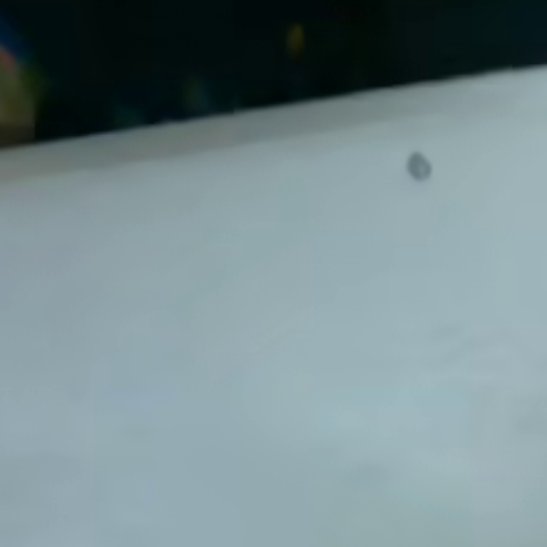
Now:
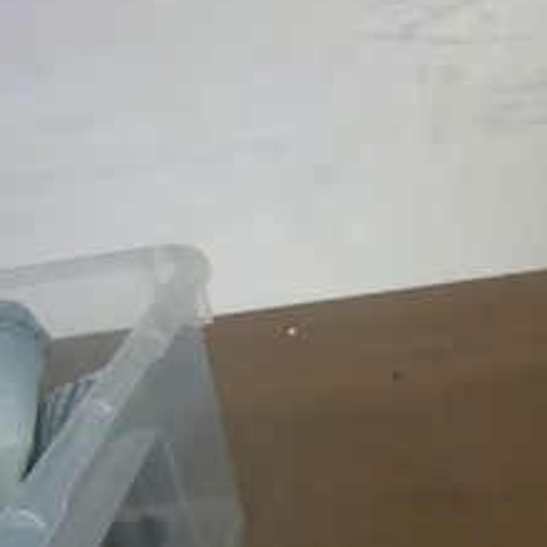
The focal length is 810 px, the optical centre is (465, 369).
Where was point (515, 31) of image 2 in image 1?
[540, 357]
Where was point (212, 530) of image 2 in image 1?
out of view
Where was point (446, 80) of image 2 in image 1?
[480, 396]
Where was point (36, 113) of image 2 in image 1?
[127, 418]
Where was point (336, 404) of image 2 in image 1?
out of view
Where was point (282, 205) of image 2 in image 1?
[332, 496]
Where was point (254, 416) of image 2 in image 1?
out of view
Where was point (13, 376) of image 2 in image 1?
out of view
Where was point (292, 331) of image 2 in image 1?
out of view
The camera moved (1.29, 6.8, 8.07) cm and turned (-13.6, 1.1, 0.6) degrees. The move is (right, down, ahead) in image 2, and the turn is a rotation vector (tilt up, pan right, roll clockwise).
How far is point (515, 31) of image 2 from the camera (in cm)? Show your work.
Match in image 1: (540, 357)
Lens distortion: small
With the camera's turn undone = (540, 357) rotated by (13.6, -1.1, -0.6) degrees = (525, 160)
Parallax in y = 160 − 31 = 129 px
Pixels from centre = 160 − 369 = -209 px
Depth = (focal length × move down − pixels from centre × move ahead) / parallax = (810 × 6.8 − (-209) × 8.07) / 129 = (5508 − (-1686.63)) / 129 = 7194.63 / 129 = 55.8 cm
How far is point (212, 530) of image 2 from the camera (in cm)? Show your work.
Match in image 1: out of view, so can't triangulate
Depth by eye ≈ 34.7 cm
